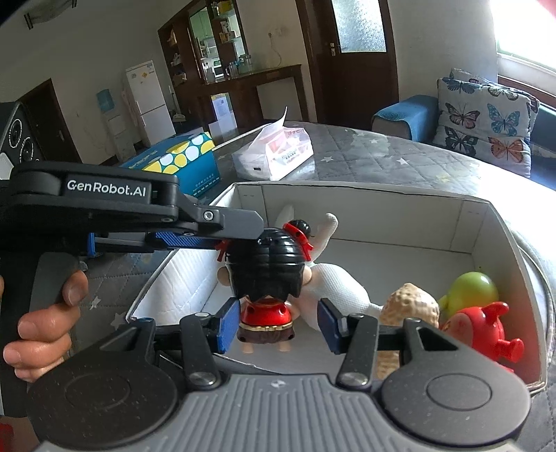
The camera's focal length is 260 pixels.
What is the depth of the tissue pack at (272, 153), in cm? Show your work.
True span ~ 8.3 cm
Opposite edges: (256, 135), (289, 173)
Apparent span = sqrt((289 - 256)**2 + (173 - 135)**2) = 50 px
Distance from the camera = focal length * true span / apparent span = 260 * 8.3 / 50 = 43.2 cm
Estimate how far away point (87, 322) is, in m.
0.252
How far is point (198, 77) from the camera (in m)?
3.487
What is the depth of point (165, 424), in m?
0.039
